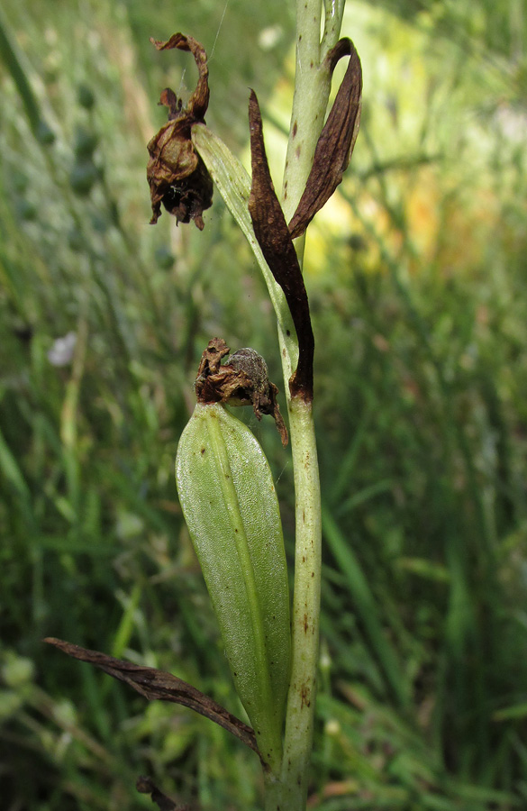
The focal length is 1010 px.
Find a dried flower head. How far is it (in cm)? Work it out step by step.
Location: (177, 147)
Edges: (177, 221), (186, 37)
Size in pixels = sqrt((186 - 177)^2 + (221 - 37)^2) = 184 px
Physical size: about 1.6 cm
Distance from the camera = focal length * physical size / size in pixels = 1010 * 1.6 / 184 = 8.8 cm
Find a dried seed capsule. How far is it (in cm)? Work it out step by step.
Location: (240, 560)
Edges: (211, 405), (278, 765)
Size in pixels = sqrt((278 - 211)^2 + (765 - 405)^2) = 366 px
Physical size: about 3.0 cm
Distance from the camera = focal length * physical size / size in pixels = 1010 * 3.0 / 366 = 8.3 cm
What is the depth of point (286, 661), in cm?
8.3
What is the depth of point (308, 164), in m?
0.084
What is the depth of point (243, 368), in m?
0.086
